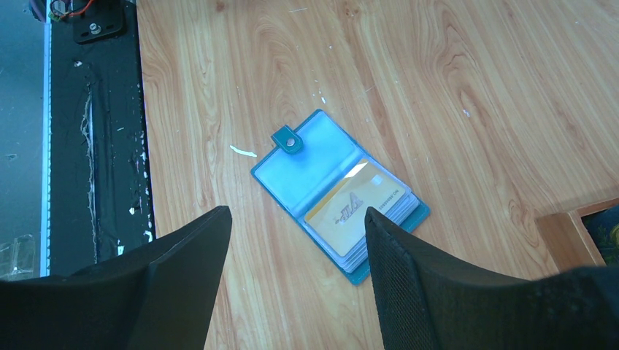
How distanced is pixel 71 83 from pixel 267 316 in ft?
1.250

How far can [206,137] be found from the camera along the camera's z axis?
0.359m

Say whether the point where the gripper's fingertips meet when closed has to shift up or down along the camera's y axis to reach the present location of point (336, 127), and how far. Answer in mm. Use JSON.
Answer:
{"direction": "up", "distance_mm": 67}

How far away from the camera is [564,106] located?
1.042ft

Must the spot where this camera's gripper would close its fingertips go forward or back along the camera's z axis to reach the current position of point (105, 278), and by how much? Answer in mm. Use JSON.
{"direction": "back", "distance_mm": 83}

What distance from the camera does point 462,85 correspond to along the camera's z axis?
1.109ft

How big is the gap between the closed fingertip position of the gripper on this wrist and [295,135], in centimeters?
17.6

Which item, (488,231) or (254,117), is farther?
(254,117)

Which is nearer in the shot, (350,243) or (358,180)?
(350,243)

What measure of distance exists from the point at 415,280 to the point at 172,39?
17.05 inches

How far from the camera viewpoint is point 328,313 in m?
0.293

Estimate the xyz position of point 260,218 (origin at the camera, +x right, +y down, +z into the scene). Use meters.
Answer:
(-0.047, 0.047, 0.325)

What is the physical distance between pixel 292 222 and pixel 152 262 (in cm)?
24.1

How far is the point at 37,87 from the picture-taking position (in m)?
0.406

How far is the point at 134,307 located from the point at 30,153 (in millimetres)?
434

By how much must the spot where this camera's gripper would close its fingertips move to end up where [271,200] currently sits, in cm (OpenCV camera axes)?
(-3.0, 0.9, 18.0)

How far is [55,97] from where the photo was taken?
1.304 feet

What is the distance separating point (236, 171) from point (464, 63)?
279 mm

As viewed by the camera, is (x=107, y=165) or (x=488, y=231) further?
(x=107, y=165)

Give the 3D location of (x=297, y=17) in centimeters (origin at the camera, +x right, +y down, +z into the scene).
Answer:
(-1.1, -19.4, 39.0)

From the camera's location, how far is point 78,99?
1.287 feet

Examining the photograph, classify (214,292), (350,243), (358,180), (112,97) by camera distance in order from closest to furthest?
1. (214,292)
2. (350,243)
3. (358,180)
4. (112,97)

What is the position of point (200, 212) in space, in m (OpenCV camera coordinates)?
(-0.114, 0.042, 0.335)

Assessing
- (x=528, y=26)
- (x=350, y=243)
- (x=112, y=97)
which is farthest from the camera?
(x=112, y=97)

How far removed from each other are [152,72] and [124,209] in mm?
175

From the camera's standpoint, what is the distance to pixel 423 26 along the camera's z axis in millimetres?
364

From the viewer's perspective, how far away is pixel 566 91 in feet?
1.056
